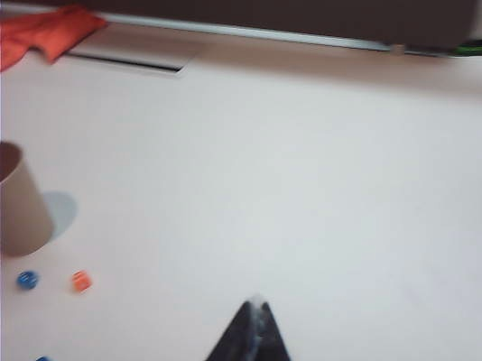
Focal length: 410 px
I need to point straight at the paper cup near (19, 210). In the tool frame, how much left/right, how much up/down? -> left: 23.7 centimeters, down: 15.8 centimeters
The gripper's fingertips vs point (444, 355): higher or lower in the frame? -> higher
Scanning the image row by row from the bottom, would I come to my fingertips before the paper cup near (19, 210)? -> yes
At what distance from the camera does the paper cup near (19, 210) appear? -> roughly 36.2 centimeters
